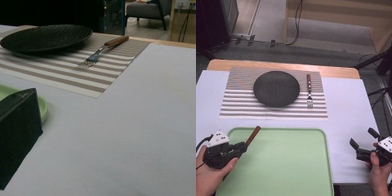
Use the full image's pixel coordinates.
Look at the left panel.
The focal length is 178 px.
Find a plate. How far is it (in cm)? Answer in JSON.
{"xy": [46, 37], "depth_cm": 44.7}
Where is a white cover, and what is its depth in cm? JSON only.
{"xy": [169, 94], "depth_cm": 24.2}
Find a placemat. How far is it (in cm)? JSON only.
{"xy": [63, 69], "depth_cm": 31.6}
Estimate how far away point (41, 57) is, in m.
0.366
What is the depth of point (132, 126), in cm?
19.4
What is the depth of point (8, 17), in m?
0.984
